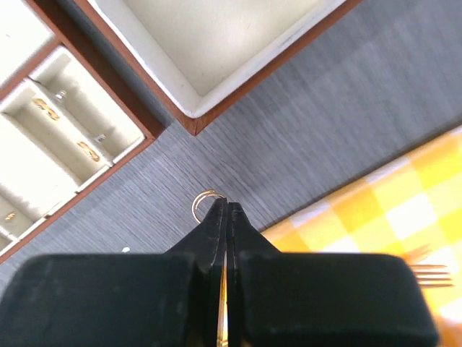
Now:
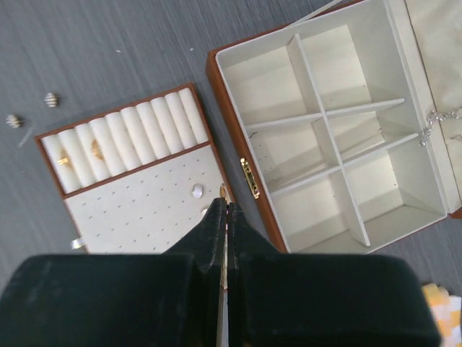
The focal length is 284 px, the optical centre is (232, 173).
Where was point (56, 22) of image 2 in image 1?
out of view
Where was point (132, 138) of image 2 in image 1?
out of view
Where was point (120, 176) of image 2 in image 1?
out of view
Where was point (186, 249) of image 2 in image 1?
on the gripper
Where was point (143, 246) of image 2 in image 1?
out of view
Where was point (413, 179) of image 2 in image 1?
out of view
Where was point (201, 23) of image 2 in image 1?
out of view
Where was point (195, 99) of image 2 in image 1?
out of view
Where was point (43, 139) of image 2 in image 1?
out of view
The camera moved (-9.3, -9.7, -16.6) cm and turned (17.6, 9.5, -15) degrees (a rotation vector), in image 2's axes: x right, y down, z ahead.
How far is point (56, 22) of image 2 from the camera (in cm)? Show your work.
Same point in image 1: out of view, so can't triangulate
Depth by eye: about 27.2 cm
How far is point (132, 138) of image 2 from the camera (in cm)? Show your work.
Same point in image 1: out of view, so can't triangulate
Depth by eye: about 27.2 cm
